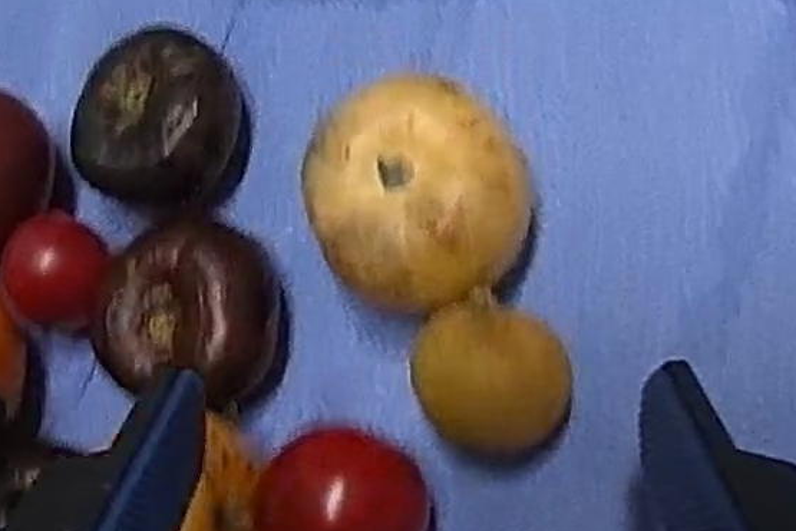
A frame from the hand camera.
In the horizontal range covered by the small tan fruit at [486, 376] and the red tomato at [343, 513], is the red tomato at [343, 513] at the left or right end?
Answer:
Left
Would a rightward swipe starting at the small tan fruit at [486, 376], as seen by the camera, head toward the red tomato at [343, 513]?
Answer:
No
